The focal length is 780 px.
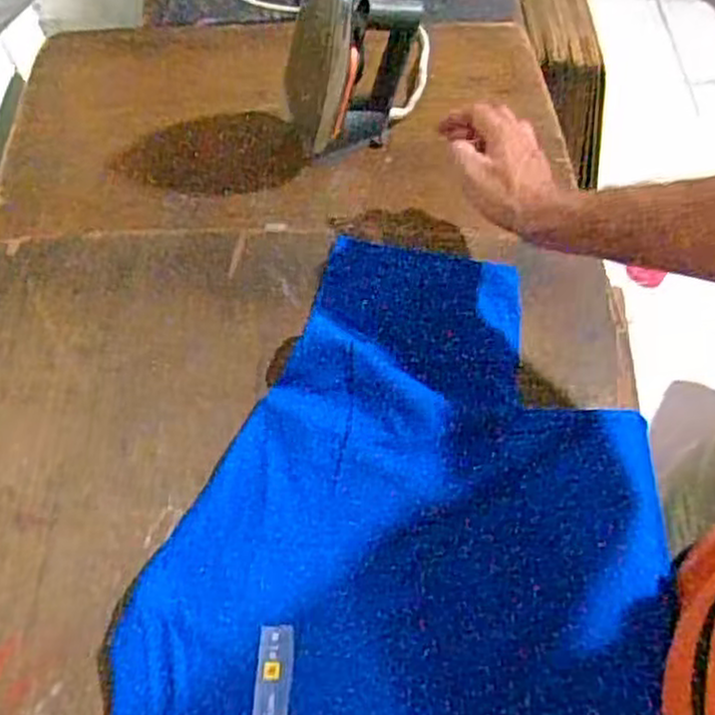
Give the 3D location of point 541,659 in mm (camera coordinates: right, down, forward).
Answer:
(130, 211, 560)

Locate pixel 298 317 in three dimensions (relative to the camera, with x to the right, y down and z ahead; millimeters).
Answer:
(-50, -36, 685)

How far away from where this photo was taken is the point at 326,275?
706 mm

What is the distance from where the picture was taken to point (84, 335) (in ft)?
2.27

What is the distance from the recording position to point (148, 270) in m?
0.73

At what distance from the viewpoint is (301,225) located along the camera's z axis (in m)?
0.75

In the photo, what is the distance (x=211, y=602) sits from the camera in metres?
0.58

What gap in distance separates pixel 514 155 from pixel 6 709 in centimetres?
52.2

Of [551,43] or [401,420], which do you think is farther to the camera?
[551,43]

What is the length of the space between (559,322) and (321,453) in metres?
0.24

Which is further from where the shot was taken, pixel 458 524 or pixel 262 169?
pixel 262 169

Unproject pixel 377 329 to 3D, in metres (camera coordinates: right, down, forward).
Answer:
(0.018, -0.025, 0.679)

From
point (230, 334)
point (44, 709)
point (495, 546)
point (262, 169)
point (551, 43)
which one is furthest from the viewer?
point (551, 43)

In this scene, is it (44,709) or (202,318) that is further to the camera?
(202,318)

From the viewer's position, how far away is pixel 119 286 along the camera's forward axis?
2.364ft

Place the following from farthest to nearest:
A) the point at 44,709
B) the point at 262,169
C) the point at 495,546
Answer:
the point at 262,169, the point at 495,546, the point at 44,709

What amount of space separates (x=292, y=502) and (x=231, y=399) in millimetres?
99

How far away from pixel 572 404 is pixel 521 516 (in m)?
0.10

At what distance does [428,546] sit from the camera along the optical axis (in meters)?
0.60

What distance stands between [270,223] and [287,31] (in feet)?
0.96

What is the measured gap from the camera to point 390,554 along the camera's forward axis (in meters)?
0.60

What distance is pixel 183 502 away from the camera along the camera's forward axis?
24.19 inches

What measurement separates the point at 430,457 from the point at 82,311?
333mm
